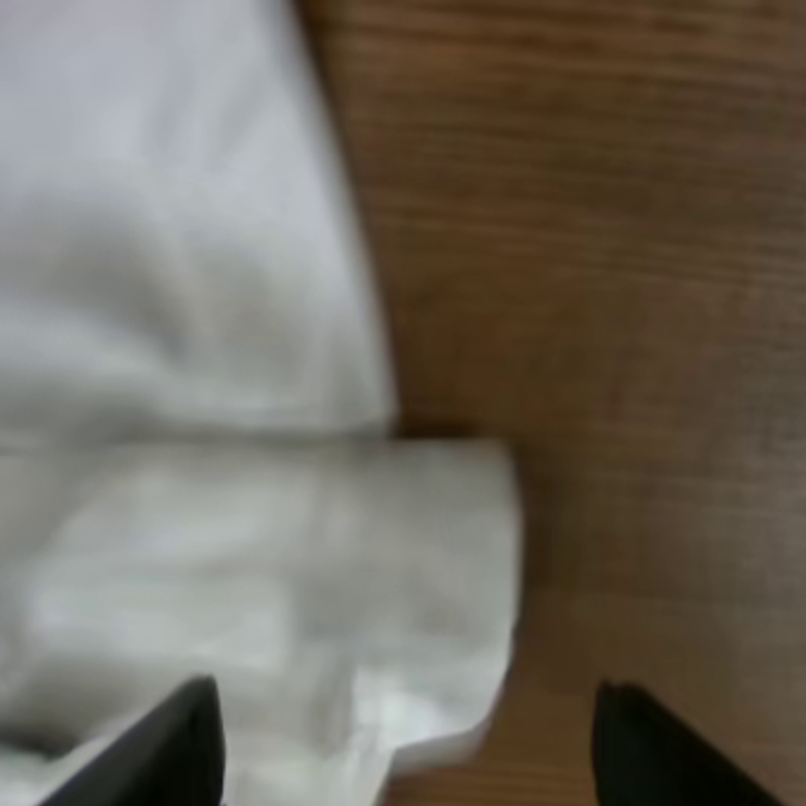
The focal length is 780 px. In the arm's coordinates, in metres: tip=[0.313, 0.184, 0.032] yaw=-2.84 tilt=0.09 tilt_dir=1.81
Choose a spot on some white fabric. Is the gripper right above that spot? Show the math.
White fabric: at (15, 260)
Going straight down, the gripper lands at: (429, 511)
Gap right in the image: about -0.059 m
Gap up in the image: about 0.043 m
Image right, in the arm's axes = (cos(yaw), sin(yaw)) = (cos(-2.84), sin(-2.84)) = (-0.955, -0.297)
Image up, in the arm's axes = (-sin(yaw), cos(yaw)) = (0.297, -0.955)
Move = gap right * image right + gap up * image up = -0.059 * (-0.955, -0.297) + 0.043 * (0.297, -0.955) = (0.069, -0.024) m
Goal = tip + move = (0.313, 0.184) + (0.069, -0.024) = (0.382, 0.160) m
Length of the move = sqrt(0.069^2 + (-0.024)^2) = 0.073 m
Lined up (within 0.02 m)? 0.073 >= 0.02, so no
